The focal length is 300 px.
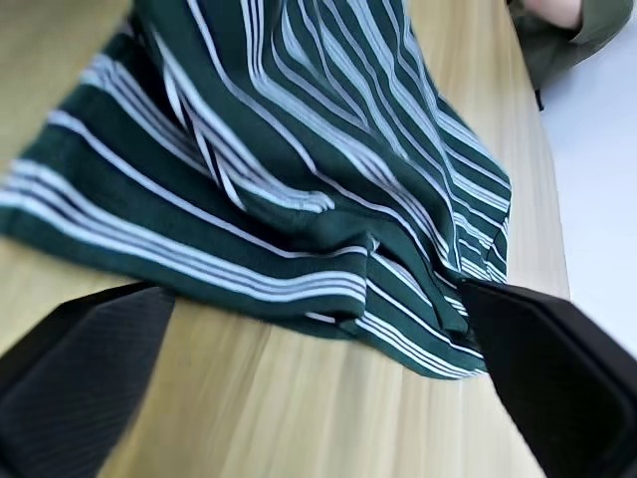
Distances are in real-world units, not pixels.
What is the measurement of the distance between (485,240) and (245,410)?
26.0 centimetres

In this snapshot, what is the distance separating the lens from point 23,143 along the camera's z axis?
3.11 inches

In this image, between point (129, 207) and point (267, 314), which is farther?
point (267, 314)

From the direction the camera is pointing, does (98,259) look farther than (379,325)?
No

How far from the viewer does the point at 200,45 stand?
0.10 metres

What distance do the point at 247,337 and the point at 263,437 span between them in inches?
1.47

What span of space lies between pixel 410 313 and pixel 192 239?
13.0 cm

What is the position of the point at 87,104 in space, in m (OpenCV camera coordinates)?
(-0.068, -0.045, 0.089)

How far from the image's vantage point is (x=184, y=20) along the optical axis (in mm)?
100

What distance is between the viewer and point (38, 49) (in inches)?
3.33

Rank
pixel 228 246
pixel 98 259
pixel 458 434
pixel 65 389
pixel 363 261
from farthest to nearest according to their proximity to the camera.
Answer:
1. pixel 458 434
2. pixel 363 261
3. pixel 228 246
4. pixel 98 259
5. pixel 65 389

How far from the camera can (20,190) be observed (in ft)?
0.25

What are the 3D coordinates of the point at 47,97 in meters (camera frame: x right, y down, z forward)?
(-0.077, -0.045, 0.084)

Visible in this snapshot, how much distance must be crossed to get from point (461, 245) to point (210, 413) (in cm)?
22.1

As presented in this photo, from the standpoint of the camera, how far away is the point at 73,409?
5.7 cm

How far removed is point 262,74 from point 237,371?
0.12 meters

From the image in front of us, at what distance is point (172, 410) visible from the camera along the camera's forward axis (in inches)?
3.74

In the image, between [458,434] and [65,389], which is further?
[458,434]

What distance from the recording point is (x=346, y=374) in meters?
0.15

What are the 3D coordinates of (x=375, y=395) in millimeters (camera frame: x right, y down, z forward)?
(30, 72, 157)

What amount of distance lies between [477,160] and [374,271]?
0.20 m

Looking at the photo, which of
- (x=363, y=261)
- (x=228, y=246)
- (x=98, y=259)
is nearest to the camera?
(x=98, y=259)

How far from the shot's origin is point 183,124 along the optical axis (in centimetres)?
10.3
